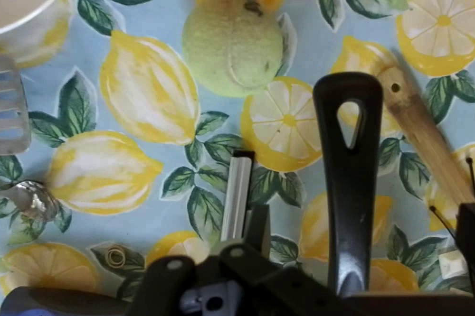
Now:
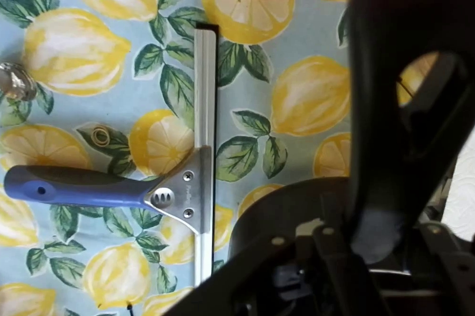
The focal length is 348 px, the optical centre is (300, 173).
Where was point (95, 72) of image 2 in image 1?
[120, 191]
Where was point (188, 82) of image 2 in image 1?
[218, 205]
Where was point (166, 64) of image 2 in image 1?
[196, 187]
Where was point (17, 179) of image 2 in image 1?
[16, 306]
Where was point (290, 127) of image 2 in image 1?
[318, 252]
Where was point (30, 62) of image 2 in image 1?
[54, 180]
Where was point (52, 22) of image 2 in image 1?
[85, 142]
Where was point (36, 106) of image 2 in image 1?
[51, 224]
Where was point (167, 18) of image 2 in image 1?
[204, 143]
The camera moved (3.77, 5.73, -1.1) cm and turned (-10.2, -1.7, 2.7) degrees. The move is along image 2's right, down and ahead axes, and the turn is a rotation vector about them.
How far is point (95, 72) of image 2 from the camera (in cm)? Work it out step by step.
Match in image 1: (120, 191)
Lens distortion: small
Corrected for the turn = (120, 191) rotated by (10.2, 1.7, -2.7) degrees = (132, 137)
Disparity in y = 137 − 72 = 65 px
Pixels from centre = 137 − 173 = -36 px
Depth = (focal length × move down − pixels from centre × move ahead) ÷ disparity = (348 × 5.73 − (-36) × (-1.1)) ÷ 65 = (1994.04 − 39.6) ÷ 65 = 1954.44 ÷ 65 = 30.1 cm
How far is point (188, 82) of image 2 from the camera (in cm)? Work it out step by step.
Match in image 1: (218, 205)
Lens distortion: small
Corrected for the turn = (218, 205) rotated by (10.2, 1.7, -2.7) degrees = (229, 146)
Disparity in y = 146 − 82 = 64 px
Pixels from centre = 146 − 173 = -27 px
Depth = (focal length × move down − pixels from centre × move ahead) ÷ disparity = (348 × 5.73 − (-27) × (-1.1)) ÷ 64 = (1994.04 − 29.7) ÷ 64 = 1964.34 ÷ 64 = 30.7 cm
